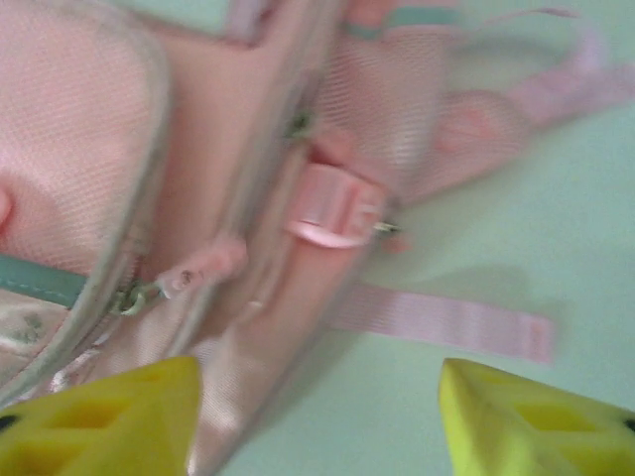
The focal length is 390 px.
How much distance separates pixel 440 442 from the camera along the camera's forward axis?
197mm

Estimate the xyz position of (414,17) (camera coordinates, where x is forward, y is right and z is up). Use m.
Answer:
(0.189, 0.049, 0.107)

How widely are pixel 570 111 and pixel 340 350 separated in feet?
0.66

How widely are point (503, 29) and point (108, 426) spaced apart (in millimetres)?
299

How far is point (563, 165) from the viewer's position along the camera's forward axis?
0.759 ft

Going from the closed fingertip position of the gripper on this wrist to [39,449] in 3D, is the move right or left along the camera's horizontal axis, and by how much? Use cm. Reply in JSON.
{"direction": "left", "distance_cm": 4.4}

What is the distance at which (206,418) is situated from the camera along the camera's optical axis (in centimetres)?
15.4

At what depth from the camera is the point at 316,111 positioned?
0.17 m

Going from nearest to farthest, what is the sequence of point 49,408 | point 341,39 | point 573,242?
point 49,408 < point 341,39 < point 573,242

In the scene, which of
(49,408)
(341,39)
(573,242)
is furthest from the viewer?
(573,242)

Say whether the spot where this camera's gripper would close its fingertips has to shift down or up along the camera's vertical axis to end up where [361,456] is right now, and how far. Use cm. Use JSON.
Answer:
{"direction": "down", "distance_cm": 7.8}

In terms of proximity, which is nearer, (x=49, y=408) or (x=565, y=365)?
(x=49, y=408)

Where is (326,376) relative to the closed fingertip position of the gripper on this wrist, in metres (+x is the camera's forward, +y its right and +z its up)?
(0.112, 0.005, -0.040)

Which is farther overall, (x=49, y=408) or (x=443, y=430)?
(x=443, y=430)

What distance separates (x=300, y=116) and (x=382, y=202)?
0.05 metres

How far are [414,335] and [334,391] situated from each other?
0.169 ft

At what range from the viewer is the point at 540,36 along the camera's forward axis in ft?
0.83

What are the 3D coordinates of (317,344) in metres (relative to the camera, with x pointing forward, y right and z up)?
(0.210, 0.002, -0.058)

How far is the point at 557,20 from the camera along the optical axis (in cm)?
25.5

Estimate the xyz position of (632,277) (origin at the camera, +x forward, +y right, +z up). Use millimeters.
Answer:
(216, 178, -23)

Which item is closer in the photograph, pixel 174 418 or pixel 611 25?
pixel 174 418

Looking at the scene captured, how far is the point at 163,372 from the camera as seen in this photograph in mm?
82

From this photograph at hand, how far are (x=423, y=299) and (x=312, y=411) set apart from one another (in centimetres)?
8.3

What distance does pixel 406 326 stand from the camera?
8.24 inches

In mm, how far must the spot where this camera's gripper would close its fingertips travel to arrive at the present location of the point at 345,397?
121

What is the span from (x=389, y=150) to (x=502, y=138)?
8.2 centimetres

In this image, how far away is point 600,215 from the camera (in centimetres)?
22.4
